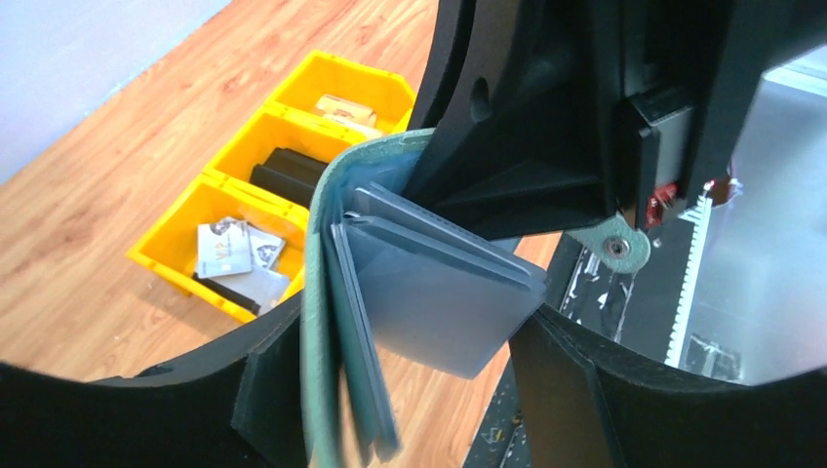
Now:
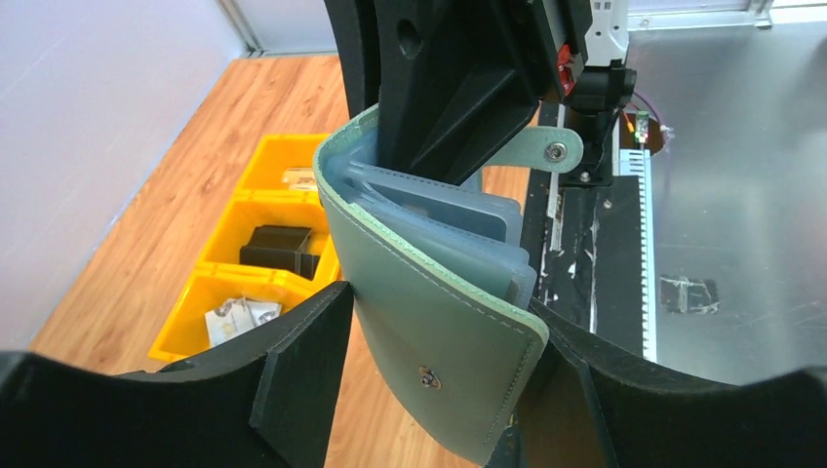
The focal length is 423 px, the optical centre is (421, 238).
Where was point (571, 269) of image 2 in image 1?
[602, 299]
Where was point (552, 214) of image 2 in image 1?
hidden
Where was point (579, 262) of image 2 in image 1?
[612, 294]
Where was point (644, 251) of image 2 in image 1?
[680, 303]
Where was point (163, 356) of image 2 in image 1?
[142, 260]
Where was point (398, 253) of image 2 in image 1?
moved
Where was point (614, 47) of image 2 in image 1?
hidden
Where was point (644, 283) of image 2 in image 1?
[672, 336]
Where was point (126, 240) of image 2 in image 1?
[125, 115]
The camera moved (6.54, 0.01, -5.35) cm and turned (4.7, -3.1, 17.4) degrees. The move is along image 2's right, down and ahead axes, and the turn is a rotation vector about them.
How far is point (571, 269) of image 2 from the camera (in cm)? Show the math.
Match in image 1: (602, 299)
Lens distortion: small
With the camera's turn undone = (602, 299) rotated by (-4.7, 3.1, -17.4) degrees = (647, 273)
Shift in x = 647 - 571 = 76 px
Pixels from centre = 647 - 421 = 226 px
Depth = (focal length × move right - pixels from centre × move ahead) / shift = (423 × 6.54 - 226 × (-5.35)) / 76 = (2766.42 - (-1209.1)) / 76 = 3975.52 / 76 = 52.3 cm
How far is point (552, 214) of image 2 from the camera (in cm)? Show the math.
Match in image 1: hidden, so can't triangulate
Depth by eye ≈ 56.8 cm
